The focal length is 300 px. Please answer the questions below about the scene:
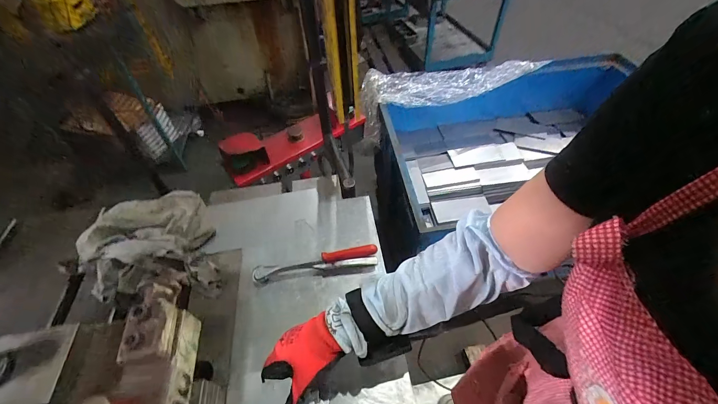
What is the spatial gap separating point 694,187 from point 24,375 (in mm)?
581

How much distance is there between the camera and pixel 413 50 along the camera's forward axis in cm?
251.4

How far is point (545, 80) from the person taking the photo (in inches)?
66.22

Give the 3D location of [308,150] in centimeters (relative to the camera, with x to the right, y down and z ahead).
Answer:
(-19.6, -19.8, 117.9)

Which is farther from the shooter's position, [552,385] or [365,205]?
[365,205]

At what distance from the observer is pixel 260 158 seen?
42.54 inches

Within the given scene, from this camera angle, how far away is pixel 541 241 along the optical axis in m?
0.275

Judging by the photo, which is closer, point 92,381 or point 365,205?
point 92,381

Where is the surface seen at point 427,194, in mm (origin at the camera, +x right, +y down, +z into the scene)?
(320, -33, 1423)

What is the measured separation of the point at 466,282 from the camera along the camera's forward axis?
1.095ft

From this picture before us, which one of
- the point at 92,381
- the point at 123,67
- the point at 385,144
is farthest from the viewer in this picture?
the point at 123,67

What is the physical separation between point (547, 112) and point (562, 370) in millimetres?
1851

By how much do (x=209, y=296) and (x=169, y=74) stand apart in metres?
2.389

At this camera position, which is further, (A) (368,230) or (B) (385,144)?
(B) (385,144)

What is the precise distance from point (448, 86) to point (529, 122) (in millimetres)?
573

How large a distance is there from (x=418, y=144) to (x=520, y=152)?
541 millimetres

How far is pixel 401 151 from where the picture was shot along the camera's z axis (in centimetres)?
164.0

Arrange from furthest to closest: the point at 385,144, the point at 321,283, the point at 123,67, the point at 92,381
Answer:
1. the point at 123,67
2. the point at 385,144
3. the point at 321,283
4. the point at 92,381

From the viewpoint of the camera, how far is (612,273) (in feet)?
0.655

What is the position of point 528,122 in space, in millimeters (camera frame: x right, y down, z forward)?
(990, -464, 1779)

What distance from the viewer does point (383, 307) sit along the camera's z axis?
13.74 inches

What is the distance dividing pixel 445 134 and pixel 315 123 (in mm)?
854

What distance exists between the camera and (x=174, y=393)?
337 millimetres
